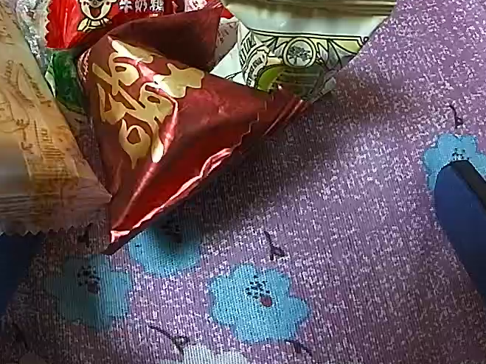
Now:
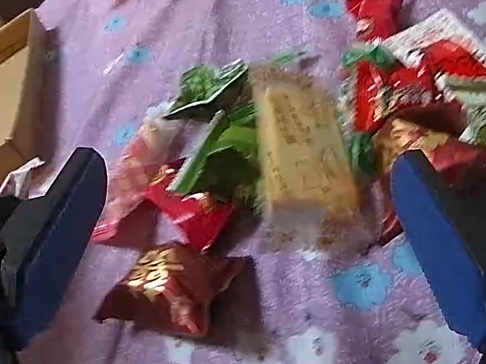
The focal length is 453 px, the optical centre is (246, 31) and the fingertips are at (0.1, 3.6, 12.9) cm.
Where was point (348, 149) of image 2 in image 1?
[43, 75]
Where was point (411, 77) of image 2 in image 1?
out of view
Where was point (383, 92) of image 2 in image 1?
out of view
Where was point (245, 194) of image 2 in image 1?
out of view
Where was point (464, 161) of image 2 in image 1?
[244, 113]
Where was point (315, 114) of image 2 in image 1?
out of view
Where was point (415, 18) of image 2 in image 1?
out of view
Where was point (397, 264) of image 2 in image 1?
[135, 257]
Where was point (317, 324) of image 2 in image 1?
[37, 349]
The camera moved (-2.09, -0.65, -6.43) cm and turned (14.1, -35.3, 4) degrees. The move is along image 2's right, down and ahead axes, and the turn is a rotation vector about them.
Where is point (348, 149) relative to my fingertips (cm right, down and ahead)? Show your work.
Same point in image 1: (43, 75)
Lens distortion: too large to triangulate
Depth by eye ≈ 18.7 cm
Right of the camera ≈ 4.4 cm
Down from the camera ≈ 5.1 cm
From the fingertips = (right, down, depth) - fingertips = (4.4, 5.1, 18.7) - (0.1, 3.6, 12.9) = (4.3, 1.5, 5.8) cm
Would the fingertips close on that exact spot? no
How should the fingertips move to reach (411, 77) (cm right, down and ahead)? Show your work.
Same point in image 1: out of view, so can't triangulate
Depth by eye ≈ 18.9 cm
Right of the camera ≈ 7.2 cm
Down from the camera ≈ 2.0 cm
From the fingertips = (right, down, depth) - fingertips = (7.2, 2.0, 18.9) - (0.1, 3.6, 12.9) = (7.1, -1.6, 6.0) cm
Would the fingertips close on that exact spot? no
